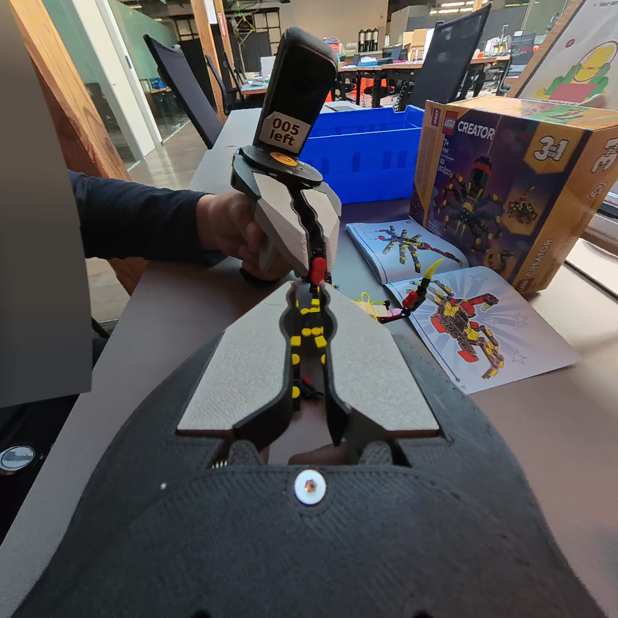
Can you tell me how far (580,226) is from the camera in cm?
20.8

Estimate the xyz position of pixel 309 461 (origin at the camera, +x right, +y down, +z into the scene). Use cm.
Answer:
(0.0, 9.6, 16.2)

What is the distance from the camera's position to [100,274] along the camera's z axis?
1683 millimetres

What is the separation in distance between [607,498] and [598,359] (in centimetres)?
10.8

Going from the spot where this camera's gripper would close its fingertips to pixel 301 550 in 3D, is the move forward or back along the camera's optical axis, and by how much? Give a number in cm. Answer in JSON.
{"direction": "back", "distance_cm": 11.1}

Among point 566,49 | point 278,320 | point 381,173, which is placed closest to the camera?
point 278,320

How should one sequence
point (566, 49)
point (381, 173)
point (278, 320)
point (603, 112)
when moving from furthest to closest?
point (381, 173), point (566, 49), point (603, 112), point (278, 320)

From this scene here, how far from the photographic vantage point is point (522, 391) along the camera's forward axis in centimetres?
18.6

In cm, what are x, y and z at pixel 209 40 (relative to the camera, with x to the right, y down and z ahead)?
(-150.1, -404.8, 390.8)

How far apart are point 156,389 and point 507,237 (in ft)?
0.95

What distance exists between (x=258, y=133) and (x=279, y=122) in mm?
22

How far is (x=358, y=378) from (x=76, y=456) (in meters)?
0.21

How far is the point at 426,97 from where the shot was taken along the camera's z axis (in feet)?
4.36

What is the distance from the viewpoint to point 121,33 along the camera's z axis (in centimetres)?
399.2

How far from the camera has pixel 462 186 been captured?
27.3cm

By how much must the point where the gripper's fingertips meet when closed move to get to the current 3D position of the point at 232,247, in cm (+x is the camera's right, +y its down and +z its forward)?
(-8.2, -5.2, 12.6)

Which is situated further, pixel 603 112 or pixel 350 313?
pixel 603 112

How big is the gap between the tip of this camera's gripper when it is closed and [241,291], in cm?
15.7

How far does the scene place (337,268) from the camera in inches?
12.22

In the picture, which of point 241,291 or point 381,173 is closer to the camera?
point 241,291

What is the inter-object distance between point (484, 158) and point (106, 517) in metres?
0.33

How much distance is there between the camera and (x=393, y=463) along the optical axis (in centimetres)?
6.1

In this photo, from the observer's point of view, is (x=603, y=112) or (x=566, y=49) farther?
(x=566, y=49)

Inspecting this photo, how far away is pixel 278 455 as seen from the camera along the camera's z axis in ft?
0.55

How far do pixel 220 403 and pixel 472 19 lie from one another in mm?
1729

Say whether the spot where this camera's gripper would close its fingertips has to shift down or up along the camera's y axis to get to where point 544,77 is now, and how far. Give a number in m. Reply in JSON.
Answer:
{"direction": "up", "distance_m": 0.235}

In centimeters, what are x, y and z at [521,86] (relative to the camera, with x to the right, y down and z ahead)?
(24.5, -25.6, 29.9)
